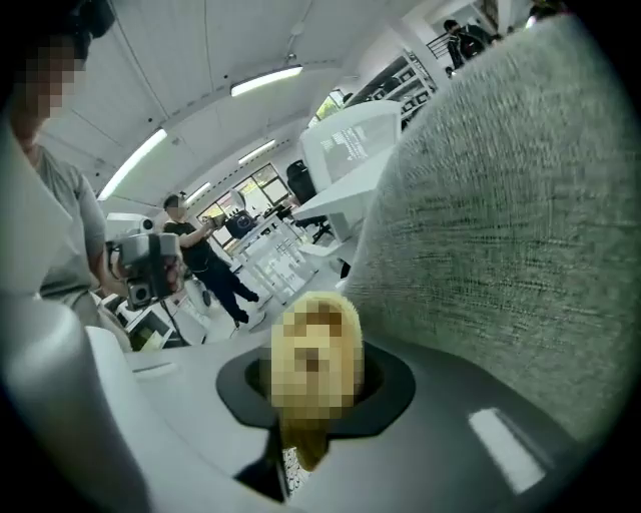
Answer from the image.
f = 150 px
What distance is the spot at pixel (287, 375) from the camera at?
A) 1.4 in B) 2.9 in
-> B
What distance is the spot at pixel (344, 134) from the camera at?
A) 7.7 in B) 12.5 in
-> B
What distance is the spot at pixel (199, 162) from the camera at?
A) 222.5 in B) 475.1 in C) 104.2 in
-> C
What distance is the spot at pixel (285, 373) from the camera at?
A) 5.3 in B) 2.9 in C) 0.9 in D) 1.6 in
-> B
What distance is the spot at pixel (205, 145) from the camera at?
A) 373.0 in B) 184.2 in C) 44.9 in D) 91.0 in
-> D
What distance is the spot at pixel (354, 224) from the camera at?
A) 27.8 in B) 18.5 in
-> B
